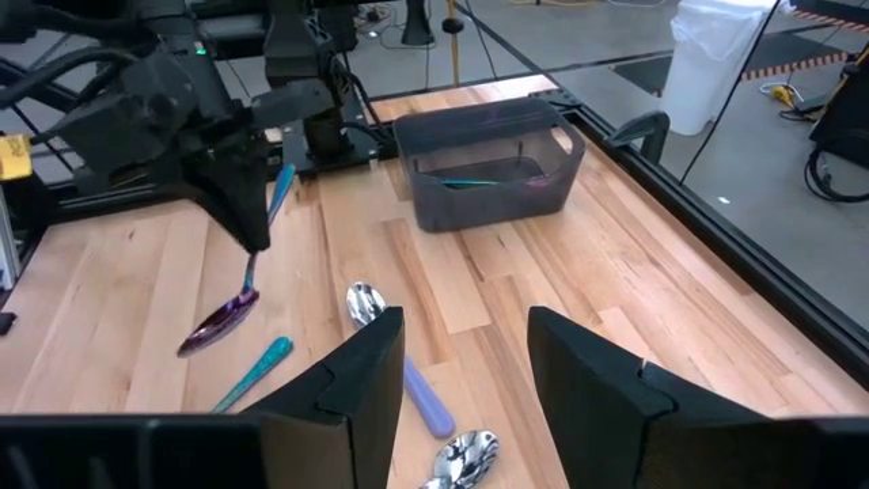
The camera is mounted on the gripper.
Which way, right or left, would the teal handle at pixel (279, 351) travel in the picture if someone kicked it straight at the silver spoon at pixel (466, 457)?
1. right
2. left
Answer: 1. right
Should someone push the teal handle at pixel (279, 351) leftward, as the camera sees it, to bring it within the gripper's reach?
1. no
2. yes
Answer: 1. no
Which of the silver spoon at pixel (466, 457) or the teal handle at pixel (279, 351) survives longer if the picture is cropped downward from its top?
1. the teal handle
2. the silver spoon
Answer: 2. the silver spoon
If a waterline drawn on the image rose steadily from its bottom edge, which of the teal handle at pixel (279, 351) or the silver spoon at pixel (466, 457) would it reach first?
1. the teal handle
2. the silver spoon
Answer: 2. the silver spoon
